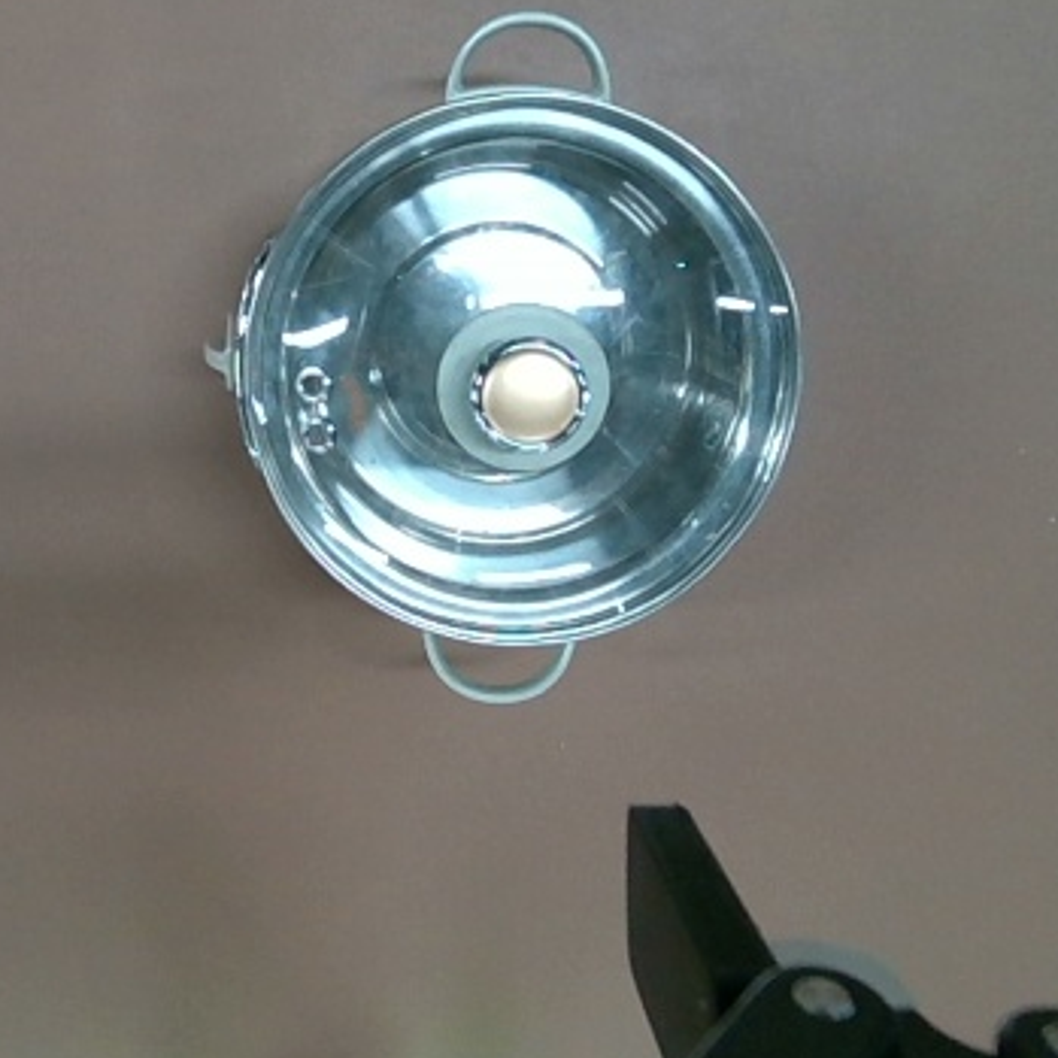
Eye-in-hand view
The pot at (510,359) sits 0.462 metres from the camera.
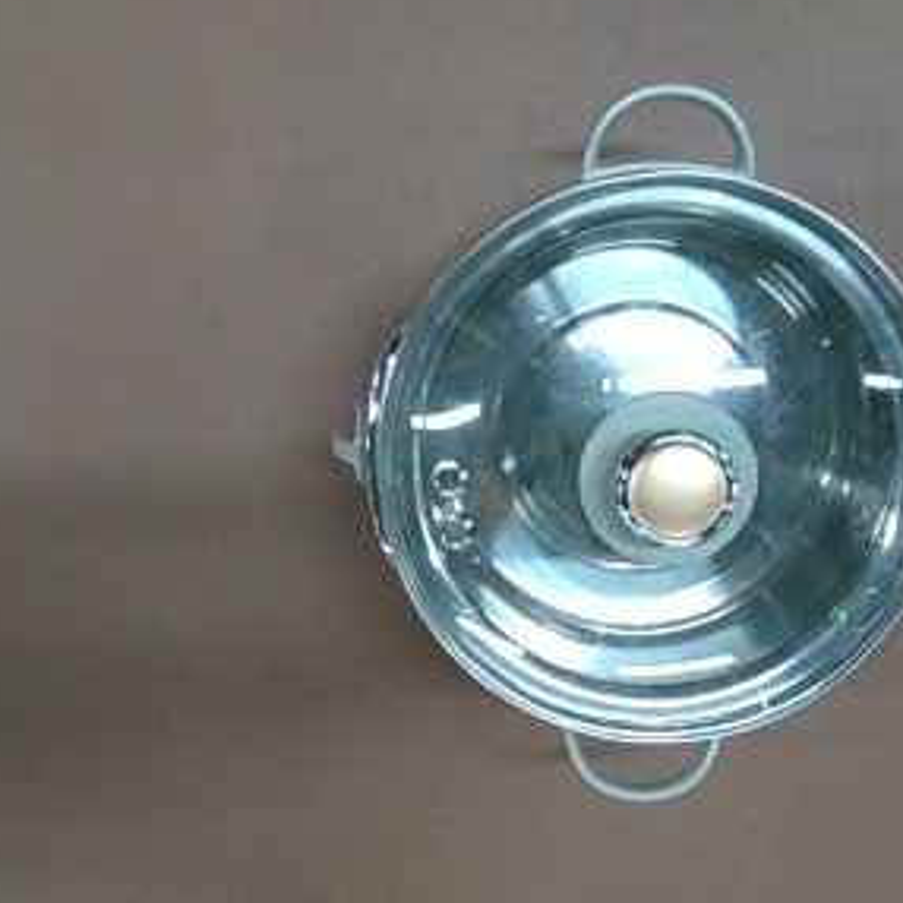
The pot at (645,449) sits 0.464 metres from the camera.
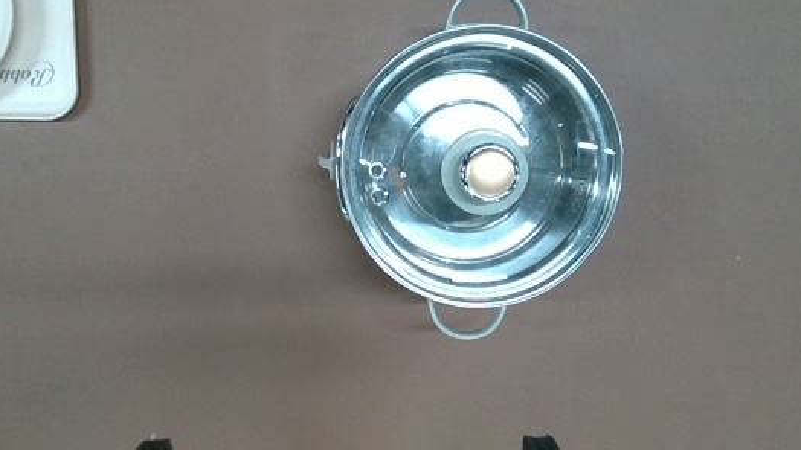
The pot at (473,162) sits 0.457 metres from the camera.
